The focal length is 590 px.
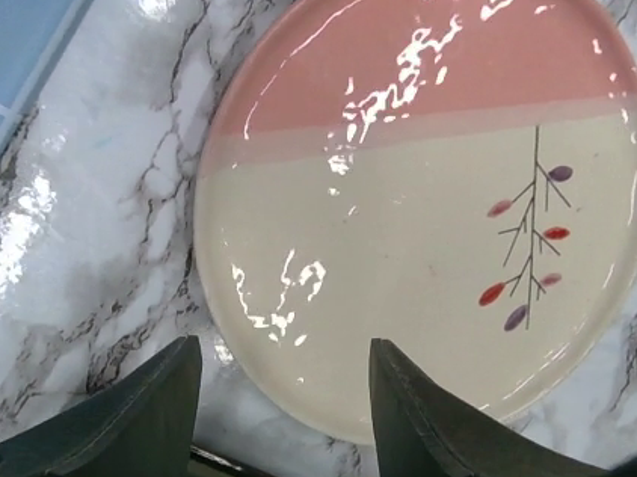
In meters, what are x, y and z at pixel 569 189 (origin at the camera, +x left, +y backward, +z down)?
(-0.116, -0.277, -0.022)

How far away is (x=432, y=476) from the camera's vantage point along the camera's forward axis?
7.2 centimetres

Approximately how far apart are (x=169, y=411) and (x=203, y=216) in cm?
11.8

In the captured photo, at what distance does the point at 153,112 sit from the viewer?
8.55 inches

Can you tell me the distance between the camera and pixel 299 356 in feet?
0.84

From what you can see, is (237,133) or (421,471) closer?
(421,471)

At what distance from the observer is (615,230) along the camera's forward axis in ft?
0.94

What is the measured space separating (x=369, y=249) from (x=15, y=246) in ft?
0.45

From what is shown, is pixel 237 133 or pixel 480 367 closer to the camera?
pixel 237 133

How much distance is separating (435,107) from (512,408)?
0.504 feet

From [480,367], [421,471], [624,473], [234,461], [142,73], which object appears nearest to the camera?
[624,473]

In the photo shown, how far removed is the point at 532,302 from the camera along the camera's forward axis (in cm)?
28.5

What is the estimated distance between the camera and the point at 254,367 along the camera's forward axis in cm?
24.5

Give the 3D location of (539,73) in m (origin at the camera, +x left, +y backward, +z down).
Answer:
(-0.095, -0.259, -0.071)

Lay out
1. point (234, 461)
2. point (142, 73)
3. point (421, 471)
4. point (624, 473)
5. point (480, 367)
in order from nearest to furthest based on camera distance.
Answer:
point (624, 473) < point (421, 471) < point (142, 73) < point (234, 461) < point (480, 367)

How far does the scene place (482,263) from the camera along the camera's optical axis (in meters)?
0.27

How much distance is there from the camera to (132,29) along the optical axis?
0.21m

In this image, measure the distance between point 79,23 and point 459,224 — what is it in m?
0.17

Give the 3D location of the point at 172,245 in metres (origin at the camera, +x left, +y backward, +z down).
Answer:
(0.057, -0.229, 0.003)

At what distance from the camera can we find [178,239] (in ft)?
0.75

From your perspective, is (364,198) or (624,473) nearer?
(624,473)

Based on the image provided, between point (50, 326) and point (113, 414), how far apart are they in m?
0.15

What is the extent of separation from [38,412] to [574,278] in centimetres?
24.8
